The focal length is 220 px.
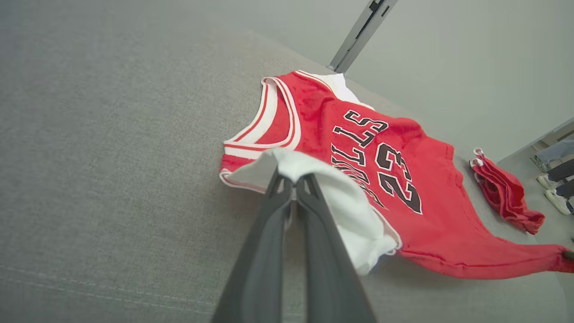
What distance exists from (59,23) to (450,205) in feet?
2.01

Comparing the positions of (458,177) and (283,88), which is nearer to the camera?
(283,88)

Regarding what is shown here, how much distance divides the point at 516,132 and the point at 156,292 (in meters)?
1.49

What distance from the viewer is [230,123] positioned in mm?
260

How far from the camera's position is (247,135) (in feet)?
0.85

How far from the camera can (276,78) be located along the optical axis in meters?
0.34

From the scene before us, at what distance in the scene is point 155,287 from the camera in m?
0.17

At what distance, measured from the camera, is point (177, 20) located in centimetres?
34.6

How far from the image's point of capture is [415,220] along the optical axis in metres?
0.29

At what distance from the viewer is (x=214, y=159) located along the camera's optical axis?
226 millimetres

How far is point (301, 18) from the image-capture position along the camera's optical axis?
0.76m

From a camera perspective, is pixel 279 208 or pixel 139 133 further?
pixel 139 133

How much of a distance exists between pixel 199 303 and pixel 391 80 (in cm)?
97.8

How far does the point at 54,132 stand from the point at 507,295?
621 millimetres

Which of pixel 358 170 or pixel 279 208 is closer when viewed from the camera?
pixel 279 208

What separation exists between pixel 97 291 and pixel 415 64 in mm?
1045

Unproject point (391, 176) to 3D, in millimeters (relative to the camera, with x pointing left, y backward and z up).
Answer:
(-153, -316, -32)

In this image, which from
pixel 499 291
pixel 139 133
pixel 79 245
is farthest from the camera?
pixel 499 291

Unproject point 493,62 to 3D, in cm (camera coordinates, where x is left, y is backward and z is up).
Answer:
(-80.0, -79.7, 35.5)

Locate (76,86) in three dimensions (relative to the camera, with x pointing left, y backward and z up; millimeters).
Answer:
(207, -206, 67)

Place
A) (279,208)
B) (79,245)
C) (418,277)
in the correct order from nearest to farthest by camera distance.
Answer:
(279,208) → (79,245) → (418,277)

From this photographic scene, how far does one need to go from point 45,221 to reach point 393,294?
1.086 feet

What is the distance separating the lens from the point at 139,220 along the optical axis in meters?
0.18
